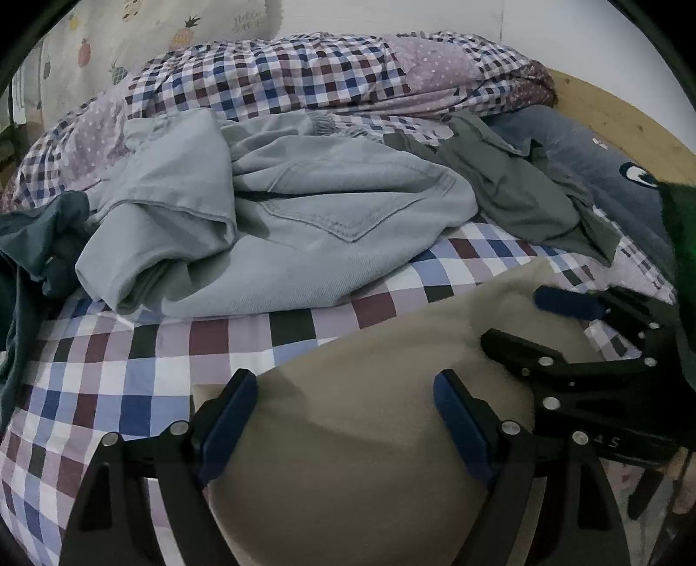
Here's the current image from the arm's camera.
Need depth of the spot at pixel column 313, row 300 from the camera. Give it in mm. No need to be exact. Leave out the unit. Answer: 152
The beige garment seen at column 370, row 436 is it farther from camera than the checked bedsheet seen at column 131, row 362? Answer: No.
In this image, which is closer: the spot at pixel column 299, row 117 or the spot at pixel column 138, row 181? Answer: spot at pixel column 138, row 181
Order the spot at pixel column 458, row 347 and the spot at pixel column 492, row 428 by distance to the camera: which is closest? Answer: spot at pixel column 492, row 428
How far into the scene is the spot at pixel column 180, row 362, counting from the camera? Give it in mm. No need to be exact. Leave out the unit. Answer: 129
How much is the distance from the checked bedsheet seen at column 131, row 362 to the beige garment seen at column 370, row 436? Give it in mm. No need to be exact. Leave out the unit. Answer: 147
